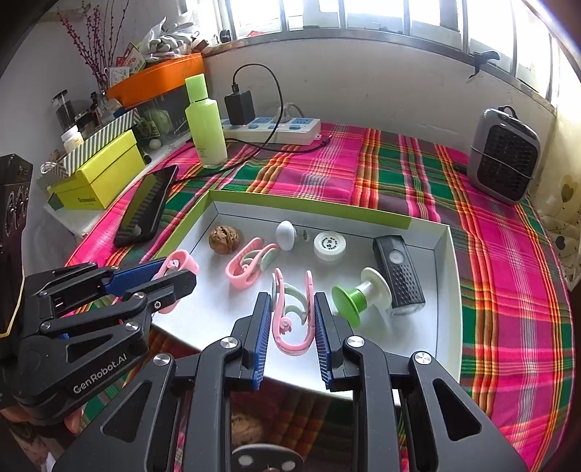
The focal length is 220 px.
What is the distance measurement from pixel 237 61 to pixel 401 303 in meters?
0.623

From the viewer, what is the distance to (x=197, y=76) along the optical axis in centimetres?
22.5

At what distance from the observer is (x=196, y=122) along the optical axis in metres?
0.271

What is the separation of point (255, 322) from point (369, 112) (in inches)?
20.30

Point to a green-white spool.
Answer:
(358, 295)

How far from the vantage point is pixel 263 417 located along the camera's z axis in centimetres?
11.6

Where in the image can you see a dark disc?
[266,459]

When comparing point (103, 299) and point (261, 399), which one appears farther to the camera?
point (103, 299)

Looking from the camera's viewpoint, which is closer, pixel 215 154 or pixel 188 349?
pixel 188 349

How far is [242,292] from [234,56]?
58.2cm

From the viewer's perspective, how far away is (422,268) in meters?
0.175

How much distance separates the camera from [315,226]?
0.214 metres

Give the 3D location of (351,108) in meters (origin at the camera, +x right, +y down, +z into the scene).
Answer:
(0.145, -0.315, 0.436)

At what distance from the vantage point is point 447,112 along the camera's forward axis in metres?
0.339

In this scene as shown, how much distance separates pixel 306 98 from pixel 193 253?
455 millimetres

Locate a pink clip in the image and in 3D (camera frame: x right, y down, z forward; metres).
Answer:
(250,262), at (-0.032, 0.015, 0.184)

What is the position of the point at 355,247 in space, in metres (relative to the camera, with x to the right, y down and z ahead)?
(0.060, 0.003, 0.197)

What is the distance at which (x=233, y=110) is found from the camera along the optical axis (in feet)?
1.188

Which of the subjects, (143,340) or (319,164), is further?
(319,164)

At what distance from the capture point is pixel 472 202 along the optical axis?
229mm

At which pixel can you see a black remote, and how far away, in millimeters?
(398,270), 153 millimeters

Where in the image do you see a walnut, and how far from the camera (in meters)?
(247, 430), 0.109 meters
